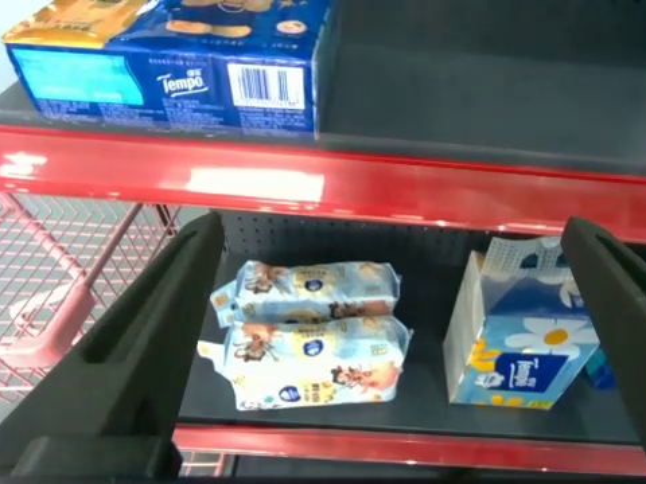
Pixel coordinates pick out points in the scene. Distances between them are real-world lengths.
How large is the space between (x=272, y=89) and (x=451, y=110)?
12.0cm

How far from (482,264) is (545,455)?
282 mm

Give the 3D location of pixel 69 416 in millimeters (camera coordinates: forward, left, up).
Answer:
(70, 39, -27)

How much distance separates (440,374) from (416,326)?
8.1cm

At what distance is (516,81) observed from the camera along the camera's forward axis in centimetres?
31.5

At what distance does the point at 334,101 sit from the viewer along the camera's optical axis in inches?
11.26

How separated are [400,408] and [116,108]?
0.482m

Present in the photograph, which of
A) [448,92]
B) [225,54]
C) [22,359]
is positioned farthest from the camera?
[22,359]

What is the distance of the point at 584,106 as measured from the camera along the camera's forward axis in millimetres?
291

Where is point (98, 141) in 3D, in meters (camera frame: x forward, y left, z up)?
(0.268, 0.130, 0.058)

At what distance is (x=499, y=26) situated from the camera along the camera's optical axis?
0.391 metres

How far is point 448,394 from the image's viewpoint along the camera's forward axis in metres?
0.575

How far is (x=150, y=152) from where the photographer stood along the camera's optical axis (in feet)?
0.873

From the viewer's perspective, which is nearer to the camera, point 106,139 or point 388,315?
point 106,139

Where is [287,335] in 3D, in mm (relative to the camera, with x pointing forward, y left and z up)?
(535, 42, -112)

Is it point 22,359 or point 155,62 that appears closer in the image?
point 155,62

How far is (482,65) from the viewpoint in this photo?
1.090ft

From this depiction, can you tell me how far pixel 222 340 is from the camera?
24.72 inches

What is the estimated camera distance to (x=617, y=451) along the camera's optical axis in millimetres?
528

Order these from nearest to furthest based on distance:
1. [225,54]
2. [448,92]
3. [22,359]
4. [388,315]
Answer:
1. [225,54]
2. [448,92]
3. [22,359]
4. [388,315]

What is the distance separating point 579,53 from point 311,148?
0.868ft

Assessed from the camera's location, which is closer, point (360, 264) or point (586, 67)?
point (586, 67)
